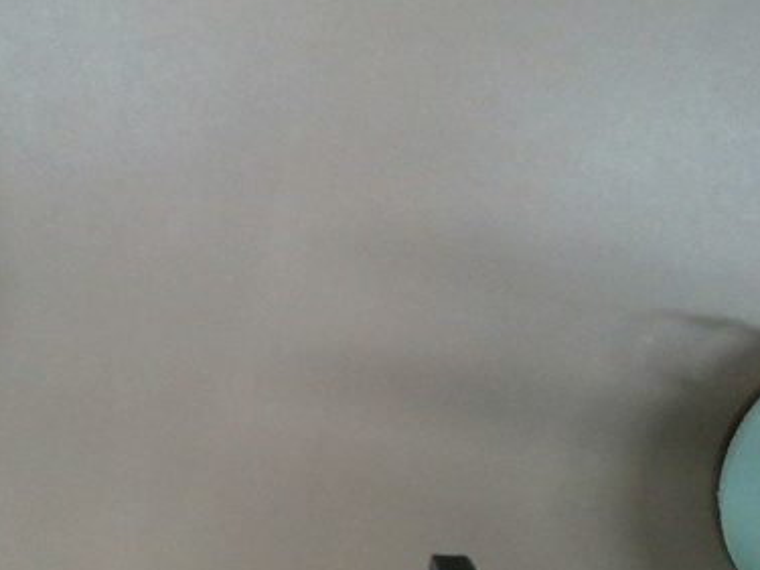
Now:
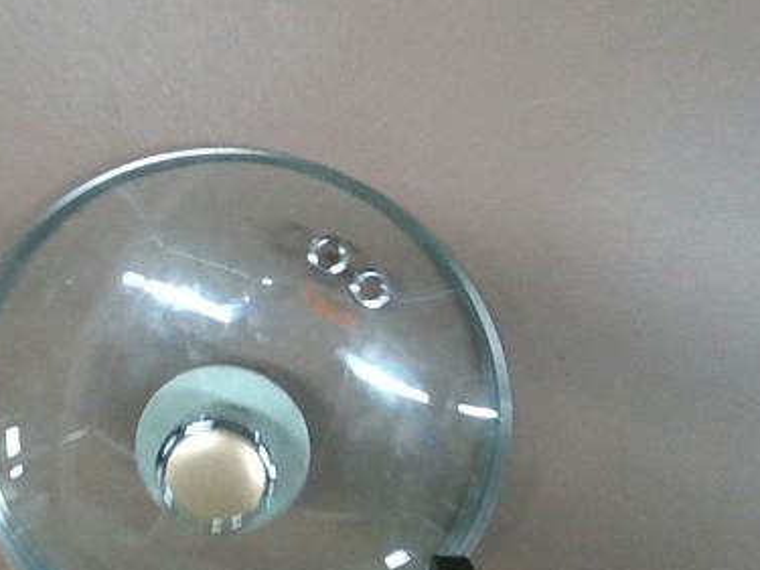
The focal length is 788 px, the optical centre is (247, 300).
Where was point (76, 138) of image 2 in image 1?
[106, 143]
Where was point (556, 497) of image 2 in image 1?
[422, 293]
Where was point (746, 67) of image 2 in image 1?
[464, 27]
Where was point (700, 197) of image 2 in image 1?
[458, 103]
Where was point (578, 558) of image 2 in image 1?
[445, 328]
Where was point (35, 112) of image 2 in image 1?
[80, 133]
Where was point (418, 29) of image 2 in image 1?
[281, 44]
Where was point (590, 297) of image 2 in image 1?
[412, 172]
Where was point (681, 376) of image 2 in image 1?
[475, 206]
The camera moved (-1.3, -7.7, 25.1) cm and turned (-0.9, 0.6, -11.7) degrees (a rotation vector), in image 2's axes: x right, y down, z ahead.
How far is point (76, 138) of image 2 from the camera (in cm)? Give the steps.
In image 1: (106, 143)
Lens distortion: small
Without the rotation = (106, 143) rotated by (0.9, -0.6, 11.7) degrees = (133, 104)
Disparity in x = 133 − 76 = 57 px
Pixels from centre = 133 − 247 = -114 px
Depth = (focal length × move right − pixels from centre × move ahead) ÷ disparity = (788 × (-1.3) − (-114) × 25.1) ÷ 57 = (-1024.4 − (-2861.4)) ÷ 57 = 1837 ÷ 57 = 32.2 cm
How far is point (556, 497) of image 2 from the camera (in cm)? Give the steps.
In image 1: (422, 293)
Lens distortion: small
Without the rotation = (422, 293) rotated by (0.9, -0.6, 11.7) degrees = (412, 315)
Disparity in y = 315 − 497 = -182 px
Pixels from centre = 315 − 300 = 15 px
Depth = (focal length × move down − pixels from centre × move ahead) ÷ disparity = (788 × (-7.7) − 15 × 25.1) ÷ (-182) = (-6067.6 − 376.5) ÷ (-182) = -6444.1 ÷ (-182) = 35.4 cm
